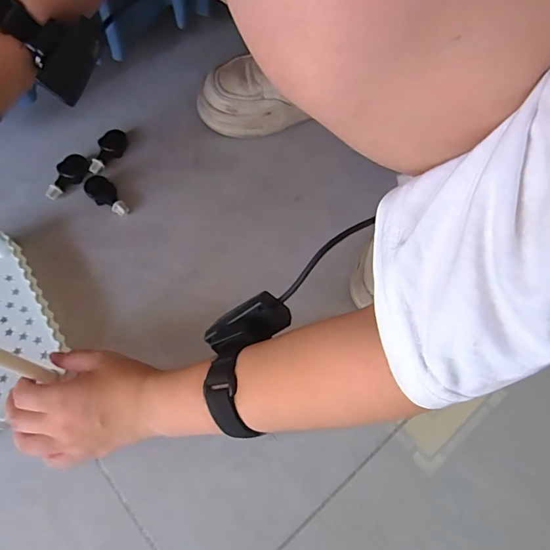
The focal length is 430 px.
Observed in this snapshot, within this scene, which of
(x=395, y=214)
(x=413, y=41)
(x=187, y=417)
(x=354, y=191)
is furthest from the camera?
(x=354, y=191)

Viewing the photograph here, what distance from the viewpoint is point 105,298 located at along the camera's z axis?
47.0 centimetres

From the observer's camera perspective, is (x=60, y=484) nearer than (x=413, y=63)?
No

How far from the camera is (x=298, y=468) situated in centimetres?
40.8

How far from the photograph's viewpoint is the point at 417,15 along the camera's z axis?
4.38 inches

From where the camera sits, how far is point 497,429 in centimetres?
39.8

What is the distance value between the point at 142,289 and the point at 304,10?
405mm

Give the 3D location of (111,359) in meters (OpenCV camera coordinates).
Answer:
(-0.139, 0.072, 0.363)

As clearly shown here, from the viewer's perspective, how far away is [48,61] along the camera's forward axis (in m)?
0.369

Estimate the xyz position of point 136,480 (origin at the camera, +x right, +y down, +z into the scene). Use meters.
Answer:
(-0.129, 0.192, 0.398)

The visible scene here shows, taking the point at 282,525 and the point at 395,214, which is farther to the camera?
the point at 282,525

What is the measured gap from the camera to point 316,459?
41.0 cm

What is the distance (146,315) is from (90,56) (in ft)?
0.839

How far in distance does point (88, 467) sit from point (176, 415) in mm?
143

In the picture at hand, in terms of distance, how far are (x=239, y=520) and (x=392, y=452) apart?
157 mm

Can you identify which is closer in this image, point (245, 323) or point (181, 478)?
point (245, 323)

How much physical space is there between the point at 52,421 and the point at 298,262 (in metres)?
0.288

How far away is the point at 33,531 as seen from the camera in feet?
1.264

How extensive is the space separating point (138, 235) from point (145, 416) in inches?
9.11

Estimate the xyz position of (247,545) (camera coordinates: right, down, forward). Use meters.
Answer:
(-0.024, 0.242, 0.383)

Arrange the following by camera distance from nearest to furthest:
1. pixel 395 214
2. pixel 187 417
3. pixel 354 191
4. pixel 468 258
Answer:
pixel 468 258, pixel 395 214, pixel 187 417, pixel 354 191

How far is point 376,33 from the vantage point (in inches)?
4.56

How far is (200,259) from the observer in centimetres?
49.4
